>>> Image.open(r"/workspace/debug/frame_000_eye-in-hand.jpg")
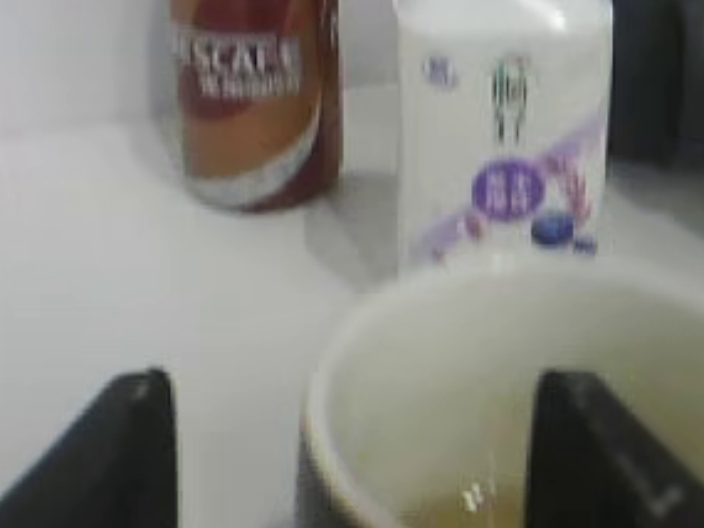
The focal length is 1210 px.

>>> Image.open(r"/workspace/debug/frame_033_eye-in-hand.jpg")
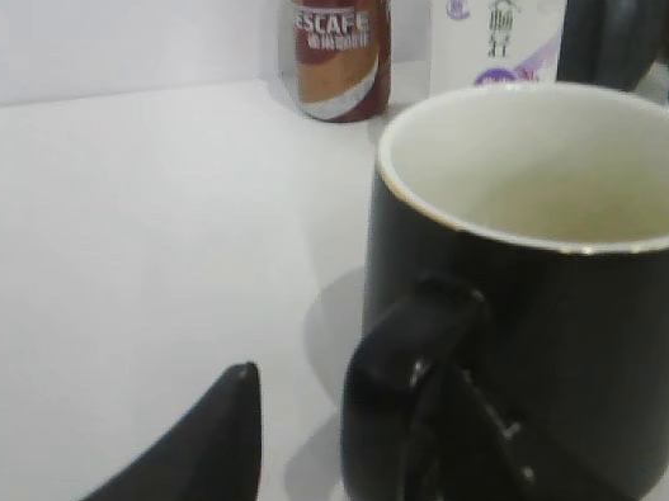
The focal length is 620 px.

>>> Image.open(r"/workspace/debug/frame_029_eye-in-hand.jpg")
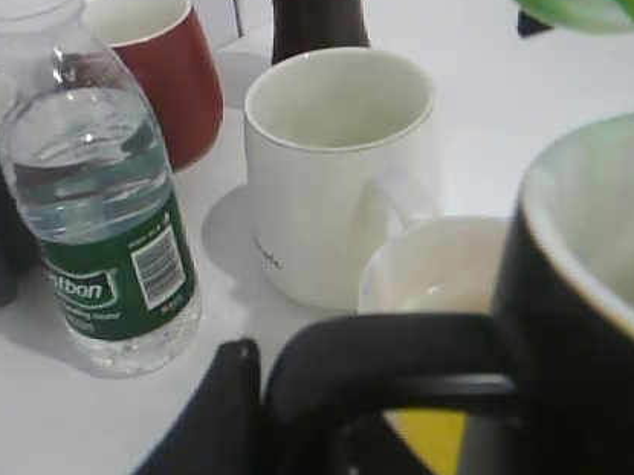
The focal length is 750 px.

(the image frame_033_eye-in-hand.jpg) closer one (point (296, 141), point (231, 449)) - Point (231, 449)
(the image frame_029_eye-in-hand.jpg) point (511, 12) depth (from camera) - 532 mm
